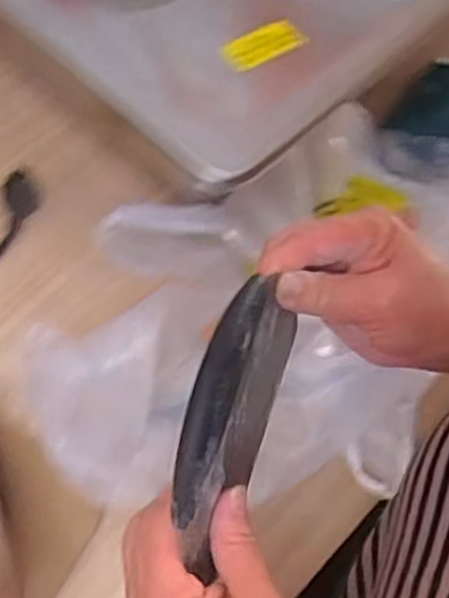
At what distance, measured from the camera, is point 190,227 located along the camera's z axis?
1.609ft

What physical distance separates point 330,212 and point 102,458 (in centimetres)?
27.0

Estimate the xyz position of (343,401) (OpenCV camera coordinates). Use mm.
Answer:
(79, 71, 469)

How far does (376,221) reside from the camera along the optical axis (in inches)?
13.77

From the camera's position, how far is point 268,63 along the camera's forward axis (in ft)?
1.903

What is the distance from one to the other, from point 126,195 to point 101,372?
0.243 meters

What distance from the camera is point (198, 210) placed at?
49.5cm

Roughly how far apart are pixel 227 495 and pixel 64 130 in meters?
0.408

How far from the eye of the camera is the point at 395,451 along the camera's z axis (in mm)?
468

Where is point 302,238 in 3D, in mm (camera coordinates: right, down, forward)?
(37, -29, 344)

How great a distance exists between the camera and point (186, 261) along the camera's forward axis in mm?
513

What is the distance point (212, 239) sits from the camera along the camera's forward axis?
0.496 m

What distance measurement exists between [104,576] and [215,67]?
396 mm

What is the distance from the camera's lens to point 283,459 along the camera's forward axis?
0.449 meters

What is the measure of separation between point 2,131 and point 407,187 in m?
0.362

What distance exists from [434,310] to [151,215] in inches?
8.50

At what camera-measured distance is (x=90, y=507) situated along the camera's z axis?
424 millimetres

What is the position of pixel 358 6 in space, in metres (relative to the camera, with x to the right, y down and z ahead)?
(0.108, -0.241, 0.604)
